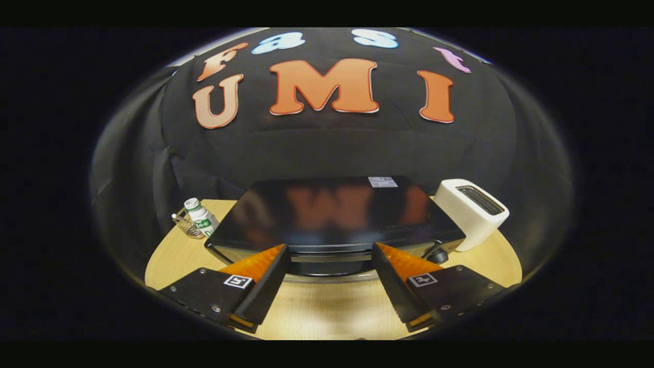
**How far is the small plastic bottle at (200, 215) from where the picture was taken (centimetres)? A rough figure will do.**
29 cm, roughly.

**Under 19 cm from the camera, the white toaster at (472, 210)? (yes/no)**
no

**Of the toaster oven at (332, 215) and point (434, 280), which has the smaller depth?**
Point (434, 280) is closer.

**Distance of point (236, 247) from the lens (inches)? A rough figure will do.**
It's roughly 7 in from the lens.

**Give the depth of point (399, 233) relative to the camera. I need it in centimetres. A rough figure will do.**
That's 19 cm.

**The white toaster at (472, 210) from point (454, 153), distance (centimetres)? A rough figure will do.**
It's about 34 cm.

